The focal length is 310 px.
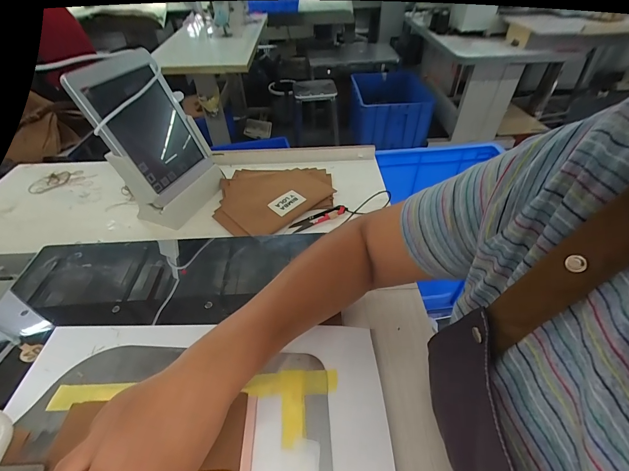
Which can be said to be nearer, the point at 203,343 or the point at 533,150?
the point at 533,150

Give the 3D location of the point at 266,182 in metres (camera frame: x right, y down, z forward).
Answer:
(-0.094, -0.105, 0.607)

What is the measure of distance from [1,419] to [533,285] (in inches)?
12.70

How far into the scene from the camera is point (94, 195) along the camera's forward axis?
0.615 m

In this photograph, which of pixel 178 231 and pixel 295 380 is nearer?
pixel 295 380

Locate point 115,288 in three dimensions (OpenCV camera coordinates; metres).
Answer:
(-0.278, 0.074, 0.431)

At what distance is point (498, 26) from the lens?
1.833m

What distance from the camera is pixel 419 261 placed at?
0.304 metres

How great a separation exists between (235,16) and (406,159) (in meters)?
1.892

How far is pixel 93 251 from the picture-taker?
0.476 m

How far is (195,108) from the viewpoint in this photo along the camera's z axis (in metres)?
2.295

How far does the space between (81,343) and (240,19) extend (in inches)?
91.76

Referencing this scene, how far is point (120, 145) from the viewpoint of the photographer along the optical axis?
1.493ft

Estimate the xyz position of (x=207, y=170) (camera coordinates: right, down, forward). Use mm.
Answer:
(-206, -125, 593)

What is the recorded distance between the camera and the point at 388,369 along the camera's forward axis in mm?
350

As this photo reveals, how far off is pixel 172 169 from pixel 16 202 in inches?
13.71

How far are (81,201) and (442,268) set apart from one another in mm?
663

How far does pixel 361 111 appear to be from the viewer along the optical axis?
206.9 cm

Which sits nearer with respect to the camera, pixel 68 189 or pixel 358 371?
pixel 358 371

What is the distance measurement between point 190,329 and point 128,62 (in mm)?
432

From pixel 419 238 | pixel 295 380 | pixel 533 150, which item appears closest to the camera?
pixel 533 150

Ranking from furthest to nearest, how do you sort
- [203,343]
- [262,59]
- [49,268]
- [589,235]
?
[262,59] > [49,268] > [203,343] > [589,235]

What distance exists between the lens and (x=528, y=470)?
0.629 ft
